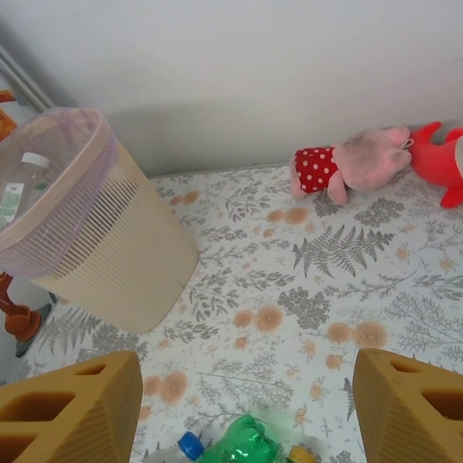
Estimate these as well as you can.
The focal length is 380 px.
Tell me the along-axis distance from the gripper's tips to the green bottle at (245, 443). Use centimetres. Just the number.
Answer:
20.4
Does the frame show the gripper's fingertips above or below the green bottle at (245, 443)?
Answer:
above
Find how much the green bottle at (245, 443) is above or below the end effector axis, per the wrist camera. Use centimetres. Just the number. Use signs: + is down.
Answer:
+32.7
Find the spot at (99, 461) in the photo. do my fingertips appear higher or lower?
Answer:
higher
